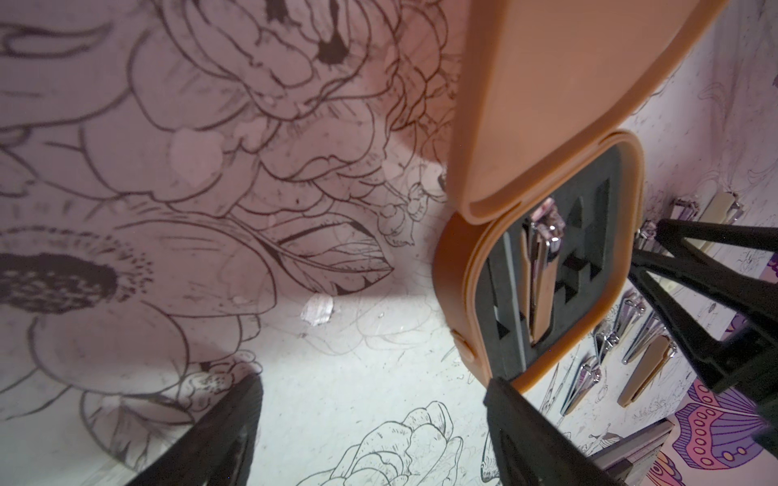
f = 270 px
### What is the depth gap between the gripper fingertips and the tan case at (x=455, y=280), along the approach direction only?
2.1 centimeters.

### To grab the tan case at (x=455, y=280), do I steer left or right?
Right, judging by the image.

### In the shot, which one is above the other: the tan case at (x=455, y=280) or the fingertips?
The tan case at (x=455, y=280) appears above the fingertips in the shot.

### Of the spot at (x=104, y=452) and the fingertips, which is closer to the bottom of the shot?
The spot at (x=104, y=452) is nearer the bottom of the shot than the fingertips.

